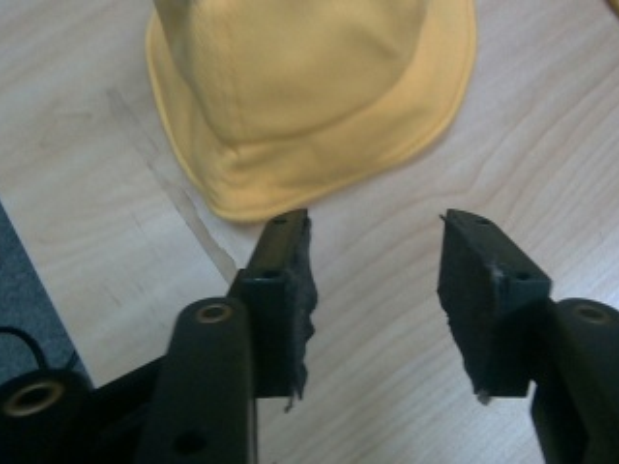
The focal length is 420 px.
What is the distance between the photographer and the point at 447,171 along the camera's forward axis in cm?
21.1

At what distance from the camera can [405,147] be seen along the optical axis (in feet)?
0.678

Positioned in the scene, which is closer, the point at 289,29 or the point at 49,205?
the point at 289,29

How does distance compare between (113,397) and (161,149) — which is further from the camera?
(161,149)

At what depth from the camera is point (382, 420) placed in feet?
0.606

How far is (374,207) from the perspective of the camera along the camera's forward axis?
211 mm

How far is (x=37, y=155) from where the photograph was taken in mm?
245

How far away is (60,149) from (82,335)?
10.5 cm

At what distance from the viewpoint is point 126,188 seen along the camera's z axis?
0.232 m

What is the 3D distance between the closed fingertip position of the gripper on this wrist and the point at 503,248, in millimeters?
37

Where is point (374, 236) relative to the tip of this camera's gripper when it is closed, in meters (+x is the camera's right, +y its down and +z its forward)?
(0.015, -0.005, 0.094)

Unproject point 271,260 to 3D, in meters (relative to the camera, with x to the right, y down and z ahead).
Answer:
(-0.007, 0.006, 0.085)

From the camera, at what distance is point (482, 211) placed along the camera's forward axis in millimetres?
203

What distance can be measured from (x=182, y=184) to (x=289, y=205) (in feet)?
0.205

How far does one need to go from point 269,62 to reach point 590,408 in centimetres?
14.1

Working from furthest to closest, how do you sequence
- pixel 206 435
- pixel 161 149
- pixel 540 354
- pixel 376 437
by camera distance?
pixel 161 149, pixel 376 437, pixel 540 354, pixel 206 435

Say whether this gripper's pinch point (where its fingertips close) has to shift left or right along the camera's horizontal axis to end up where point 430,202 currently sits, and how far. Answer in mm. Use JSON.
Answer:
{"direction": "right", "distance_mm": 43}

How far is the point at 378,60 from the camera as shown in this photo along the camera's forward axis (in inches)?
6.65

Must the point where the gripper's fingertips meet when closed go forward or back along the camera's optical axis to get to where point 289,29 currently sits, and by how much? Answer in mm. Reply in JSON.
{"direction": "forward", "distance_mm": 34}

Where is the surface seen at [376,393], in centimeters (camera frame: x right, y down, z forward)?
(3.0, 7.3, 18.8)

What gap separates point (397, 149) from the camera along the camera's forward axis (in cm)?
20.6

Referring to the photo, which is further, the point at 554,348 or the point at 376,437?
the point at 376,437

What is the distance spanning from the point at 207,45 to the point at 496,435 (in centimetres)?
19.4

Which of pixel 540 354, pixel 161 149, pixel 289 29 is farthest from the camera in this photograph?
pixel 161 149

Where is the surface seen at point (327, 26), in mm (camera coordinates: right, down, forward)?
(7, -74, 149)

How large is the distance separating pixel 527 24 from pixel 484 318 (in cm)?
21.9

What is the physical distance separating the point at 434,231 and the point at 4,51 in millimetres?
279
